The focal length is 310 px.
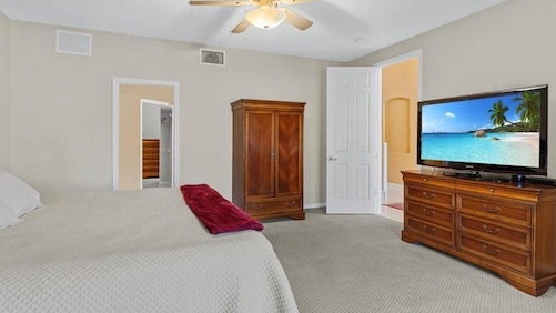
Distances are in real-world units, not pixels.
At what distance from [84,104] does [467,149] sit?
14.7ft

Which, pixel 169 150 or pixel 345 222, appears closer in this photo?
pixel 345 222

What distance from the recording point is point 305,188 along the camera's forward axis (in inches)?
212

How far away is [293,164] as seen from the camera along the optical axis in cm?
467

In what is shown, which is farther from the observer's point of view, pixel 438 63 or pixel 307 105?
pixel 307 105

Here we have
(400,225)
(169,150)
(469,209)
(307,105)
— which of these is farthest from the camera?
(169,150)

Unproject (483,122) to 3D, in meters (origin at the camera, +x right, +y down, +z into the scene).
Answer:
(1.94, -0.32, 2.97)

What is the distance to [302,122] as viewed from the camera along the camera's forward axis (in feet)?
15.4

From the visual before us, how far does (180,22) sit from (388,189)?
5537 millimetres

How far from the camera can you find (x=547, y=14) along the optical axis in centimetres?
280

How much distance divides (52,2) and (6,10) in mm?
710

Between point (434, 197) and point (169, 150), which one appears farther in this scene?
point (169, 150)

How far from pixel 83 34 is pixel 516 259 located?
16.9ft

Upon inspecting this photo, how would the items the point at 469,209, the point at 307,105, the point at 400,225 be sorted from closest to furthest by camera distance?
the point at 469,209
the point at 400,225
the point at 307,105

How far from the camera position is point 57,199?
2709mm

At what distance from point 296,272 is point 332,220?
6.22ft

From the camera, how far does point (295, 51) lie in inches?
194

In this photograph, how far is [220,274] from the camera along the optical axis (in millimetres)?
1471

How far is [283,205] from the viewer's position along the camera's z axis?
15.1ft

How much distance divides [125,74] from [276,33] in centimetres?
209

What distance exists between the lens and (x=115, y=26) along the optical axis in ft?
12.5

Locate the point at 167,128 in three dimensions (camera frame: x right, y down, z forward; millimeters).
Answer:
(-2572, -666, 7246)

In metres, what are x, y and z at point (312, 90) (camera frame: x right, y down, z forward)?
(0.59, -1.14, 5.36)
